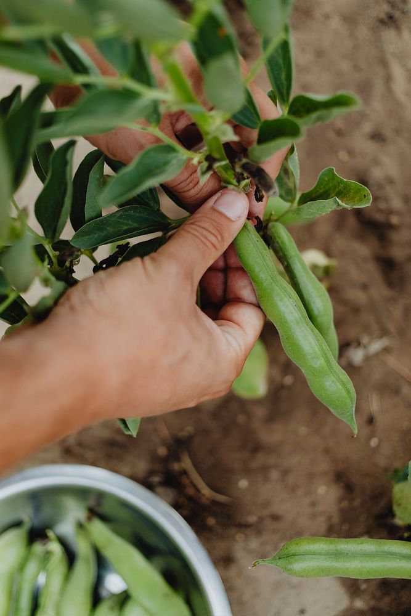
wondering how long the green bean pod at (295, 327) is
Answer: 14.2 centimetres
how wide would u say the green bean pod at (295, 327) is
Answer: 2.1 centimetres
